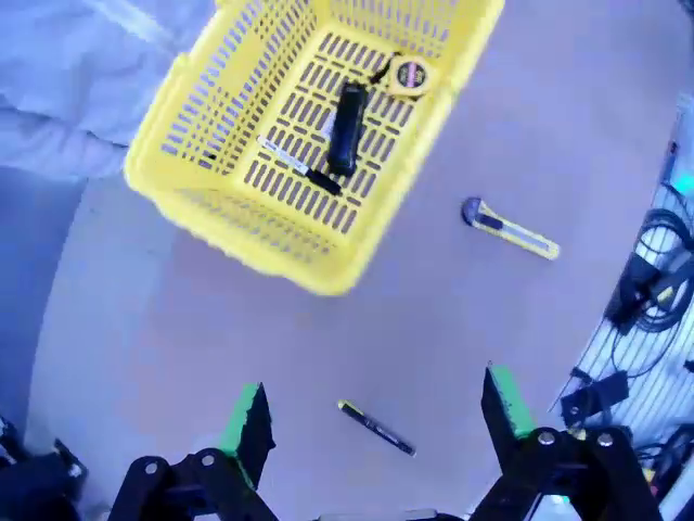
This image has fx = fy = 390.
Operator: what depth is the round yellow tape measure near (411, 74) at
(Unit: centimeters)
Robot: Its depth is about 46 cm.
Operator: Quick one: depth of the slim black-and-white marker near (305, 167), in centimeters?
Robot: Somewhere near 50 cm.
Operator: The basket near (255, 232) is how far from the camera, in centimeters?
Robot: I'd estimate 36 cm.
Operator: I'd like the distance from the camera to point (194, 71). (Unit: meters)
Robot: About 0.34 m from the camera.
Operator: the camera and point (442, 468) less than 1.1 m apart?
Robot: yep
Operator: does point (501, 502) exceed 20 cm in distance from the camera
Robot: nope
